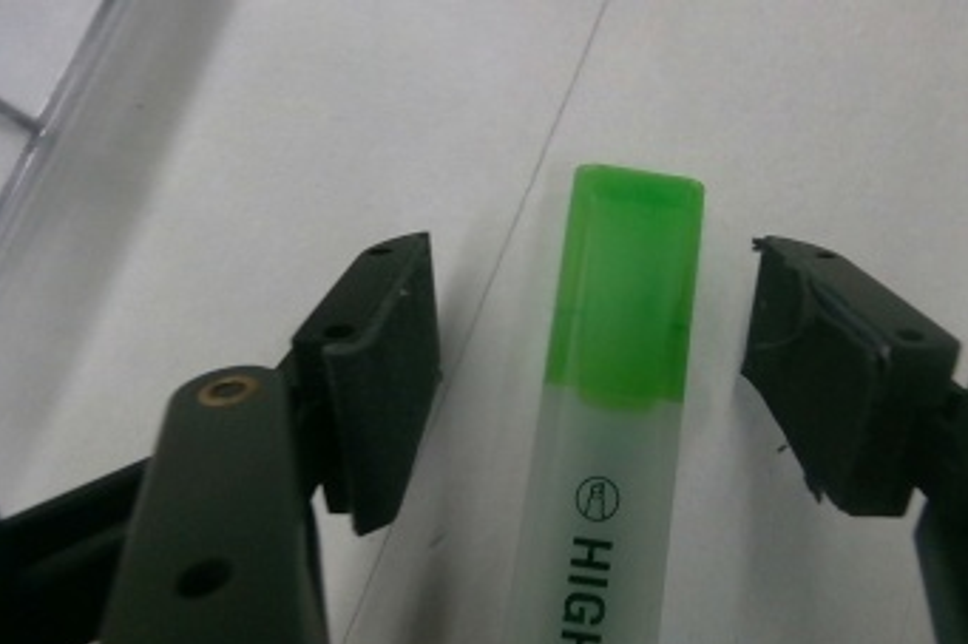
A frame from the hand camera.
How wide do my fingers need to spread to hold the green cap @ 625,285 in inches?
0.9 inches

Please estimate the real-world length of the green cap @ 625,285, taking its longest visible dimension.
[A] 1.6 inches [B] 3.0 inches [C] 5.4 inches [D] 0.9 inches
[A]

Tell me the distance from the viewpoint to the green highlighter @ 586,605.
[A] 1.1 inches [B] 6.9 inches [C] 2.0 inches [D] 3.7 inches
[D]

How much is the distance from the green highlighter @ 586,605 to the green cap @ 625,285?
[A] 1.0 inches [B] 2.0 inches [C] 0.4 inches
[B]

